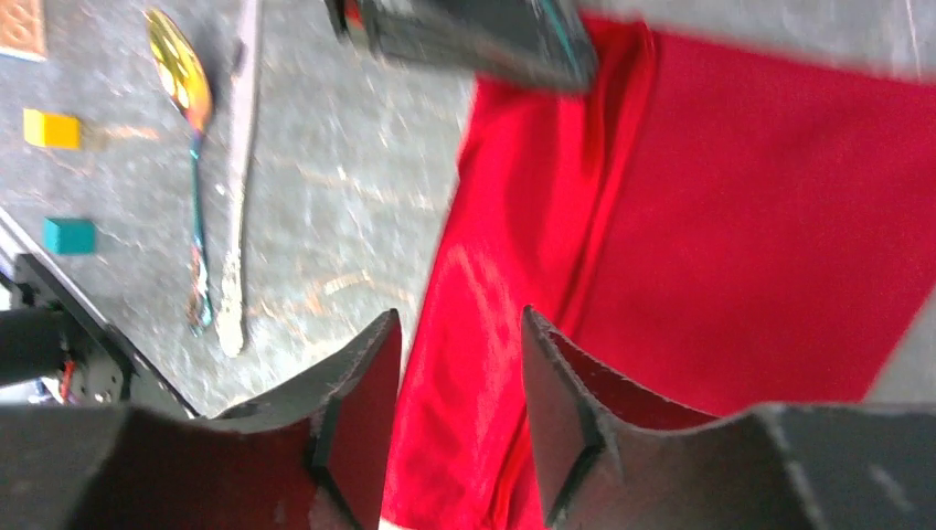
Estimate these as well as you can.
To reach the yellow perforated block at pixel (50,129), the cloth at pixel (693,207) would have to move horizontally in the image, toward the left.
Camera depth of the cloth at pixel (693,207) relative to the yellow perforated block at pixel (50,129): closer.
